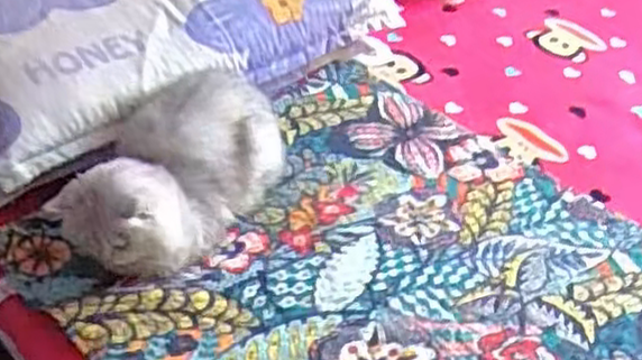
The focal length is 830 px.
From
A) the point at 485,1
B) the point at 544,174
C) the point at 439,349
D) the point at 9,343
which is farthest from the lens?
the point at 485,1

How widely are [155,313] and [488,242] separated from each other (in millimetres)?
475

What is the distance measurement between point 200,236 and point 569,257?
521mm

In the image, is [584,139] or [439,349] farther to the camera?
[584,139]

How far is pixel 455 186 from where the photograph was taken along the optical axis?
1299 millimetres

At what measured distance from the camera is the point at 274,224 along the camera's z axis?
1.218 metres

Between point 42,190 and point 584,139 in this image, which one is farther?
point 584,139

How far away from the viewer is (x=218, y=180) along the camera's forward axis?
1.176 metres

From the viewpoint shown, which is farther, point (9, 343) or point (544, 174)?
point (544, 174)

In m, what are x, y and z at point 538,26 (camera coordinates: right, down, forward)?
(0.453, -0.320, 1.718)

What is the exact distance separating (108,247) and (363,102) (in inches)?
21.46

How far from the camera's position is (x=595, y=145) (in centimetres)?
140.4

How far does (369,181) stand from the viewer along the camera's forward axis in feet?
4.254

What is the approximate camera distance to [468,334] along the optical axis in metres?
1.043

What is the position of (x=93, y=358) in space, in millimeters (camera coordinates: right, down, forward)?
(-275, 218, 1028)

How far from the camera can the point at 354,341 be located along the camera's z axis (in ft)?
3.410

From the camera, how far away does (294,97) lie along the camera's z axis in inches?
57.03

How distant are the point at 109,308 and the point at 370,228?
38.1 cm

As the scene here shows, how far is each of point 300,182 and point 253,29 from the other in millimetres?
266

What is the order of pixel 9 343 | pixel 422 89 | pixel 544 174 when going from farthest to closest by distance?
pixel 422 89, pixel 544 174, pixel 9 343

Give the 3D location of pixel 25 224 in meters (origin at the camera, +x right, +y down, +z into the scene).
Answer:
(-0.404, 0.063, 1.183)

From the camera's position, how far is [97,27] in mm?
1296

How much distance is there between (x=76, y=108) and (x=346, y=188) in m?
0.401
